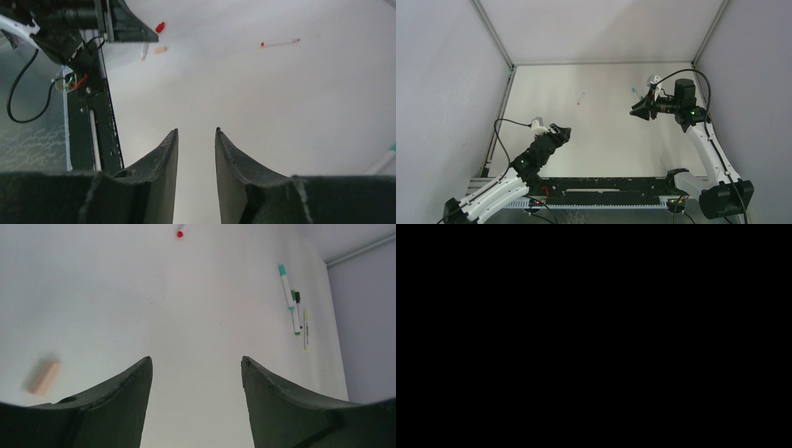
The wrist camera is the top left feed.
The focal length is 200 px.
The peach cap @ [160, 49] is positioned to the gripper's left.
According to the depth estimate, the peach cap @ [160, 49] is 54.2 centimeters from the camera.
